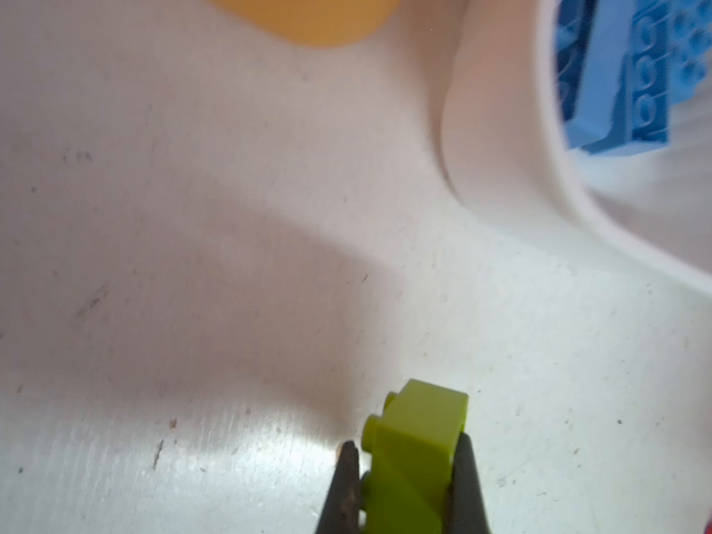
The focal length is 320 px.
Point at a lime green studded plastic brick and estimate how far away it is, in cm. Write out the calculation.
Position in the image: (412, 437)
Opposite edges: (369, 472), (448, 486)
Size in pixels = √((448 - 369)² + (486 - 472)²) = 80 px
Real size ≈ 1.8 cm
Distance from the camera = focal length × real size / size in pixels = 320 × 1.8 / 80 = 7.2 cm
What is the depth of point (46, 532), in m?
0.107
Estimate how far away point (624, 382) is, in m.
0.198
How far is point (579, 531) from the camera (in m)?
0.194
